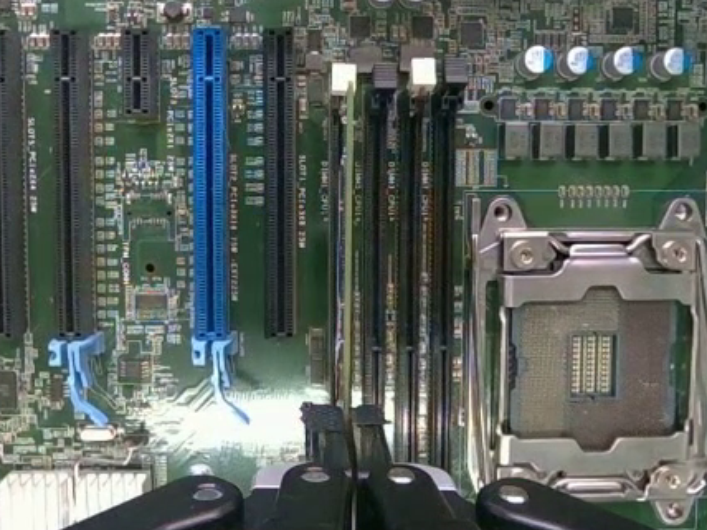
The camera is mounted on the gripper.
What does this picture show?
A robot or hand-held gripper with black fingers is at a memory module standing among the slots of a green computer motherboard, with expansion slots on the left and an empty processor socket on the right.
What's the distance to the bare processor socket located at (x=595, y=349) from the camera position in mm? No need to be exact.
205 millimetres
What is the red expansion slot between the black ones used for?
There is no red expansion slot; the coloured one among the black slots is blue.
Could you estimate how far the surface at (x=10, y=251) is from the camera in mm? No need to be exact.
186 millimetres
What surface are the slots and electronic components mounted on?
A green circuit board
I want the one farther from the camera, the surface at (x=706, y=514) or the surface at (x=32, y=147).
the surface at (x=706, y=514)
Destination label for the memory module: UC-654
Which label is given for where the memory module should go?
UC-654
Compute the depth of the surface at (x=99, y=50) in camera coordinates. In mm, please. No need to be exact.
186 millimetres
